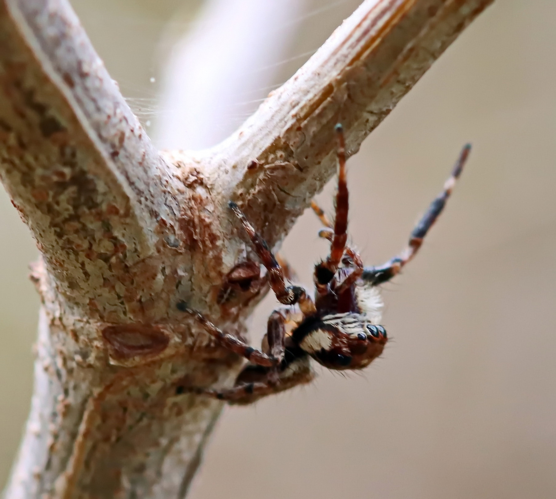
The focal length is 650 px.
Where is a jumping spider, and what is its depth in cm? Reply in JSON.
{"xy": [329, 311], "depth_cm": 2.1}
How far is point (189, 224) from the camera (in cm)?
1.6
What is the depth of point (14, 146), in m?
0.013
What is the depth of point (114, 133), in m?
0.014
